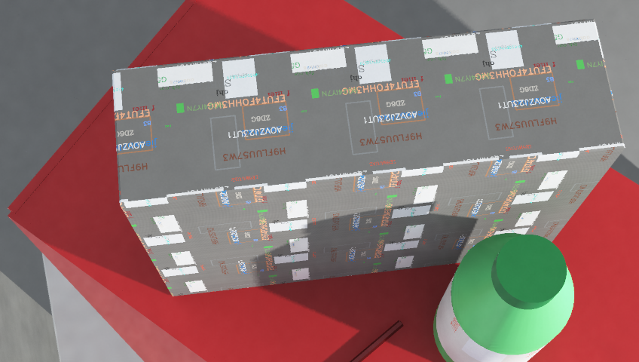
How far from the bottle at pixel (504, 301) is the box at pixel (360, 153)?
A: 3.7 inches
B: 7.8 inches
A
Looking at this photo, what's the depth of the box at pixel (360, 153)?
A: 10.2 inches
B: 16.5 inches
B
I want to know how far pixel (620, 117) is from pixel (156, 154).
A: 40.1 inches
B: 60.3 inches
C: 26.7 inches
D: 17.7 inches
B
